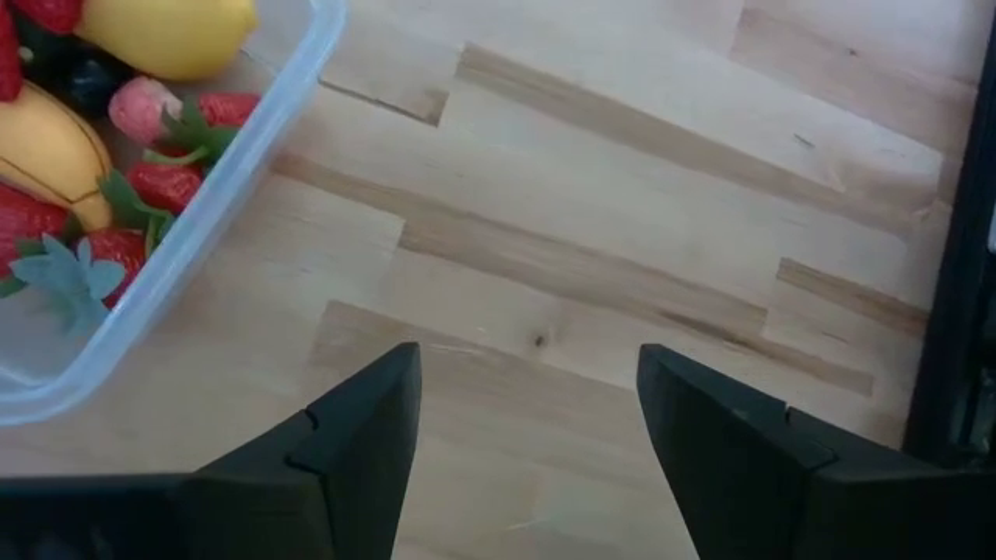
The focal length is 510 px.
For alignment with the fruit at (178, 38), what lateral step should the arm take?
(A) left by 13 centimeters (B) right by 13 centimeters
Answer: (A) left by 13 centimeters
Gripper frame: the fruit at (178, 38)'s up/down offset from the tool axis?
(A) down by 7 centimeters (B) up by 7 centimeters
Answer: (B) up by 7 centimeters
Do the fingers need to come up or go down in the wrist cam's view to aim at the banana at (53, 150)?
(A) down (B) up
Answer: (B) up
How far in front of the tool tip does the fruit at (178, 38) sit along the approach axis, ignoring sideways offset?
(A) 10 centimeters (B) 67 centimeters (C) 19 centimeters (D) 36 centimeters
Answer: (A) 10 centimeters
what sideways move puts the gripper in line with the banana at (53, 150)?
(A) left by 16 centimeters (B) right by 16 centimeters
Answer: (A) left by 16 centimeters
Is the banana at (53, 150) still farther away than 20 centimeters along the line the tool tip is pointing?
(A) No (B) Yes
Answer: (A) No
